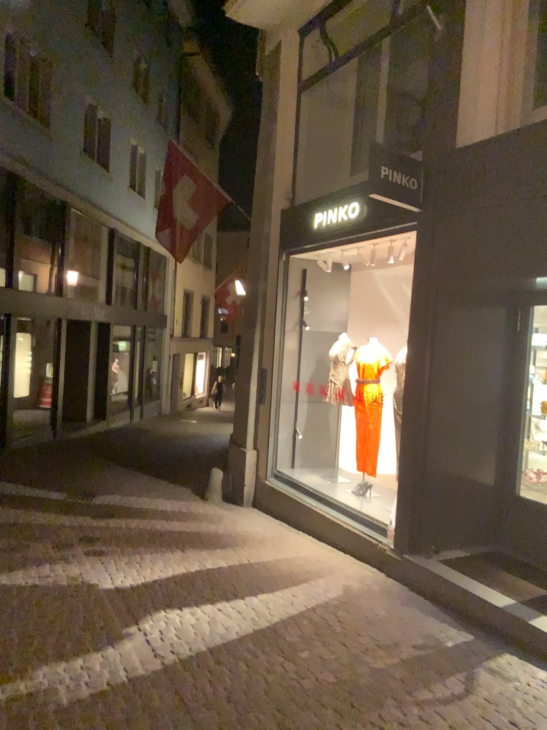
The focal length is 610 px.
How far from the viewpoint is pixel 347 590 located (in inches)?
188

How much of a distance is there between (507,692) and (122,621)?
244 centimetres

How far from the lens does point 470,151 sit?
467cm

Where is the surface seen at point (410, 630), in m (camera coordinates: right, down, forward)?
(0.93, 1.84, 4.09)

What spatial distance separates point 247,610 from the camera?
4363 millimetres

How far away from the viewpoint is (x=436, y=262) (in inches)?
196

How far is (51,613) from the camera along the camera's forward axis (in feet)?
13.9

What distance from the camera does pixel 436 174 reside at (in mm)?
4984

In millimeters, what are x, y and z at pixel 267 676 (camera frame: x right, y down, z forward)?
(-26, 1805, 3449)

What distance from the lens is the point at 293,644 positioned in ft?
12.6

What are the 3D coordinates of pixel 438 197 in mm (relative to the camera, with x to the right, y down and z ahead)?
(1350, -1300, 4941)

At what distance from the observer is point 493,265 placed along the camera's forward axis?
4465mm

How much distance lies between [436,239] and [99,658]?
386 centimetres

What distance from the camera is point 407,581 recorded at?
4.94m
